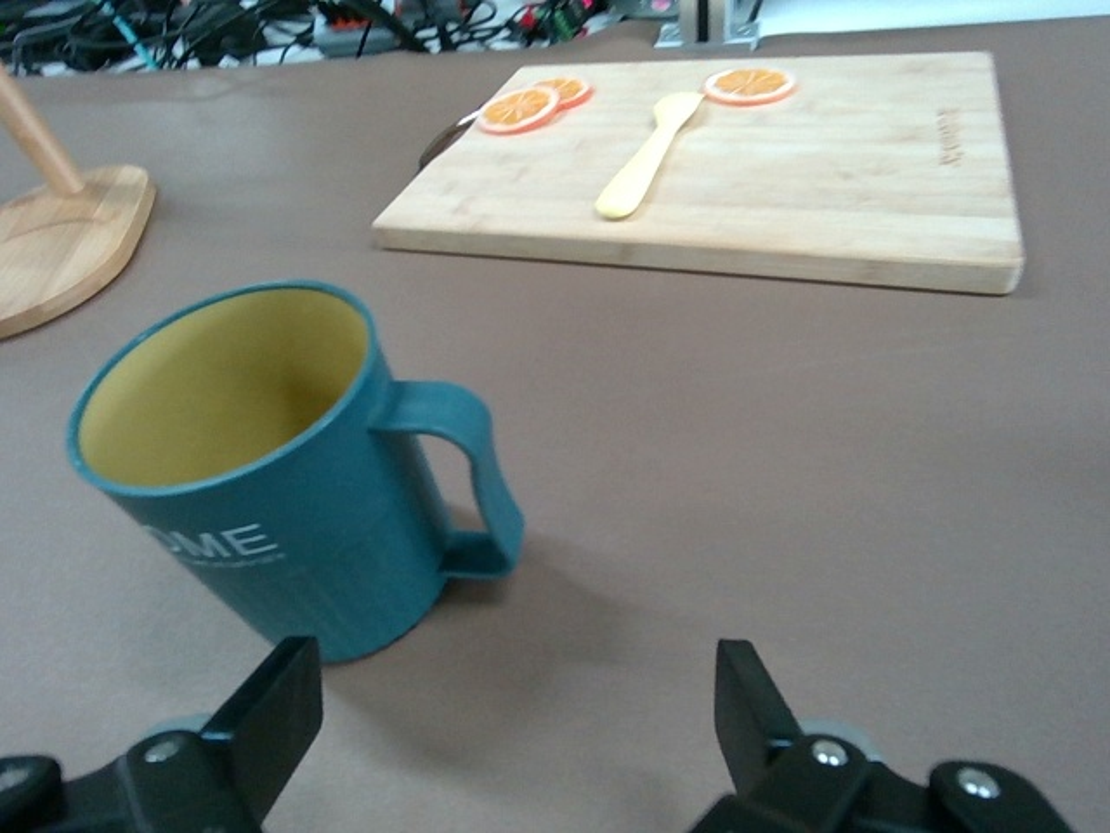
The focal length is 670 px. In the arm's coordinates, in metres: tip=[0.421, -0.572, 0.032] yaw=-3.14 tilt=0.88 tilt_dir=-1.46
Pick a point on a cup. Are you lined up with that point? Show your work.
Cup: pixel (261, 469)
Going straight down, the gripper lands at: (546, 740)
Offset right in the picture ~ -0.050 m
Offset up in the picture ~ 0.029 m
Picture right, in the arm's axes = (cos(yaw), sin(yaw)) = (cos(-3.14), sin(-3.14)) = (-1.000, -0.002)
Picture up, in the arm's axes = (-sin(yaw), cos(yaw)) = (0.002, -1.000)
Move = offset right * picture right + offset up * picture up = -0.050 * (-1.000, -0.002) + 0.029 * (0.002, -1.000) = (0.050, -0.029) m
Target = tip + move = (0.421, -0.572) + (0.050, -0.029) = (0.471, -0.601) m
Length of the move = sqrt(0.050**2 + (-0.029)**2) = 0.058 m
Lined up (within 0.02 m)? 0.058 >= 0.02, so no
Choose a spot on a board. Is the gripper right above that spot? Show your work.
Board: pixel (746, 157)
Going straight down, the gripper lands at: (546, 740)
Offset right in the picture ~ 0.117 m
Offset up in the picture ~ 0.300 m
Picture right, in the arm's axes = (cos(yaw), sin(yaw)) = (cos(-3.14), sin(-3.14)) = (-1.000, -0.002)
Picture up, in the arm's axes = (-sin(yaw), cos(yaw)) = (0.002, -1.000)
Move = offset right * picture right + offset up * picture up = 0.117 * (-1.000, -0.002) + 0.300 * (0.002, -1.000) = (-0.116, -0.300) m
Target = tip + move = (0.421, -0.572) + (-0.116, -0.300) = (0.305, -0.872) m
Length of the move = sqrt((-0.116)**2 + (-0.300)**2) = 0.322 m
Lined up (within 0.02 m)? 0.322 >= 0.02, so no
